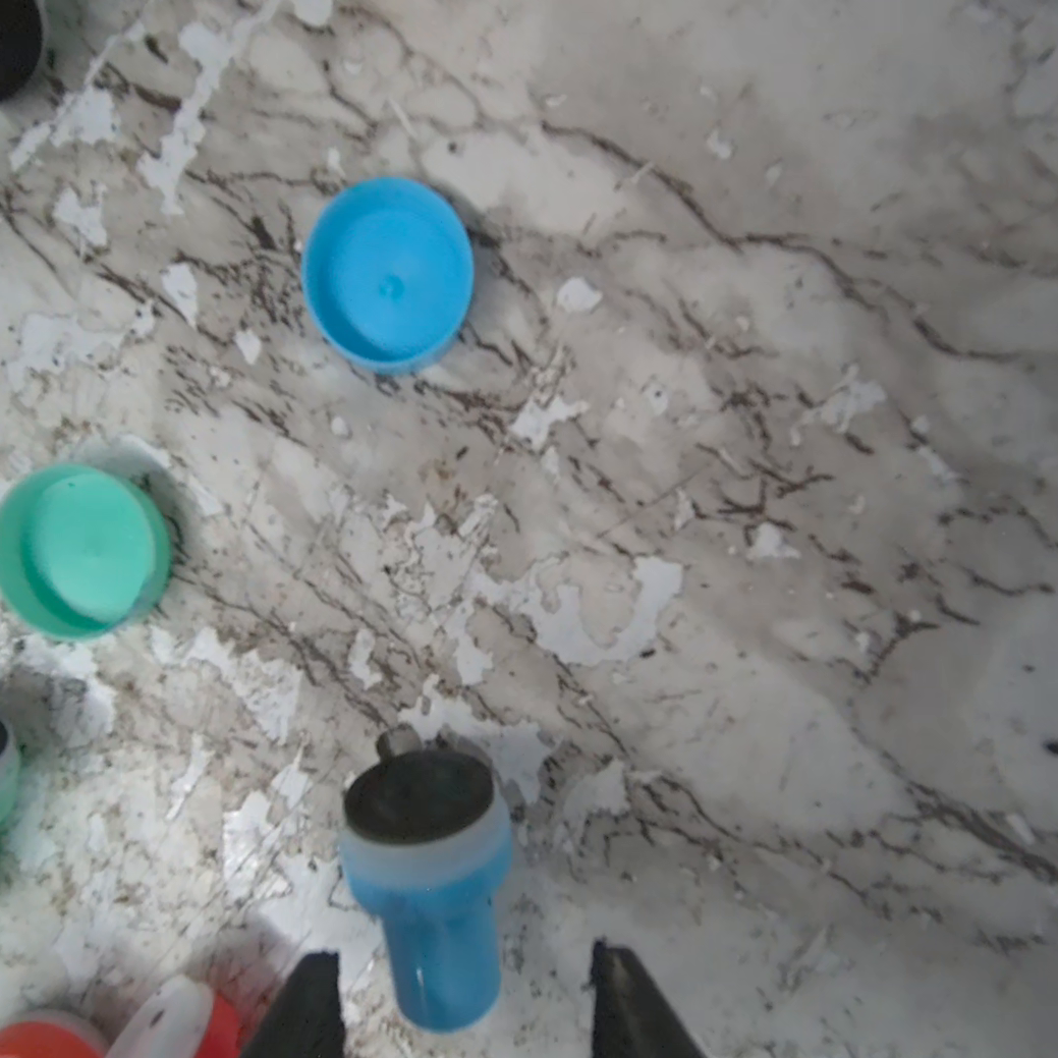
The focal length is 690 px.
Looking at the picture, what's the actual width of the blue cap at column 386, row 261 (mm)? About 28 mm
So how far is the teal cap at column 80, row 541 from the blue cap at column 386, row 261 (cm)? About 6.7 cm
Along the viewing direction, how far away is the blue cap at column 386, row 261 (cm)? About 11.2 cm
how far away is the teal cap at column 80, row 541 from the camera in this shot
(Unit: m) About 0.116 m
